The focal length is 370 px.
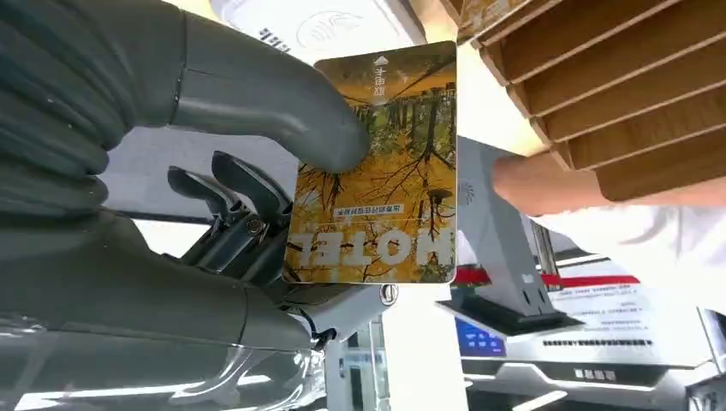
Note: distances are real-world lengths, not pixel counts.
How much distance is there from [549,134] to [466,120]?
188 mm

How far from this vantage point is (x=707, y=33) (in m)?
0.146

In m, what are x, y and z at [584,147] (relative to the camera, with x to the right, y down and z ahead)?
(0.131, -0.036, 0.218)

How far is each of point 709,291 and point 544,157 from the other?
12.41 inches

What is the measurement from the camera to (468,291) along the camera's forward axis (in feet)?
4.413

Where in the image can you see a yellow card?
[377,172]

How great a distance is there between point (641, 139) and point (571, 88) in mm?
54

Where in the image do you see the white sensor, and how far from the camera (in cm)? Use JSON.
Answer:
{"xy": [330, 26], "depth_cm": 21.4}

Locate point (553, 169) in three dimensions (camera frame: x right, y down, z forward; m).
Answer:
(0.239, -0.049, 0.464)

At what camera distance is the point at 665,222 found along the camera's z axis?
506 millimetres

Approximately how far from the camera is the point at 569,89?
0.182m

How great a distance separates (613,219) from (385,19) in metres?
0.460

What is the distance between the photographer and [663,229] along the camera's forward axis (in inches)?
19.99

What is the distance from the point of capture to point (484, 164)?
52.99 inches

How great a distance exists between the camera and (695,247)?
50.5 cm

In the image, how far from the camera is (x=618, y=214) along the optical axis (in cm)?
50.3
